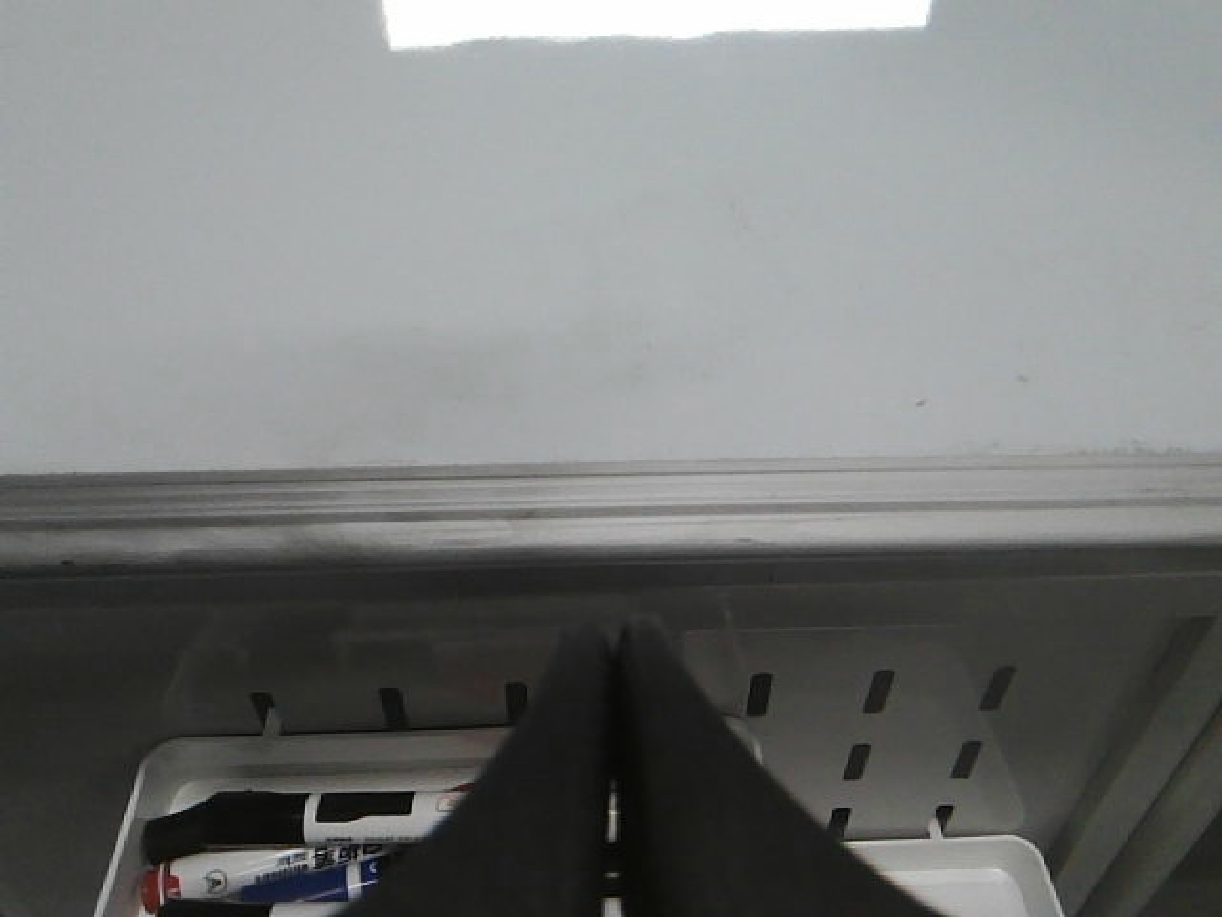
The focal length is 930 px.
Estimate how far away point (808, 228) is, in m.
0.206
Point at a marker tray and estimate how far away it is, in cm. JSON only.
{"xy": [172, 784], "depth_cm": 30.6}
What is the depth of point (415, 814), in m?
0.295
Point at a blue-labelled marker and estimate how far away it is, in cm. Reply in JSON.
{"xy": [291, 885], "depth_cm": 28.0}
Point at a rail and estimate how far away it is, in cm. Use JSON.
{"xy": [613, 501], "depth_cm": 19.7}
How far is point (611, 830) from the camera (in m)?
0.093
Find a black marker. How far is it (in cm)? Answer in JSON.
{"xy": [308, 820], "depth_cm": 29.3}
